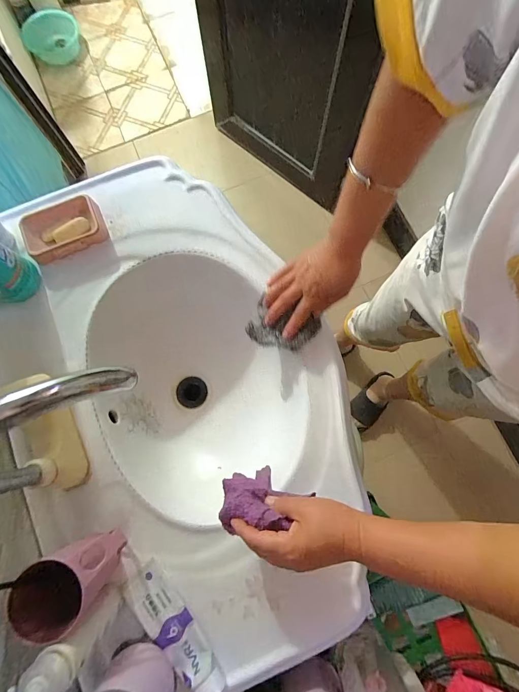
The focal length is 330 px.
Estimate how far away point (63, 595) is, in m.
0.36
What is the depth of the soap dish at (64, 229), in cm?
52.7
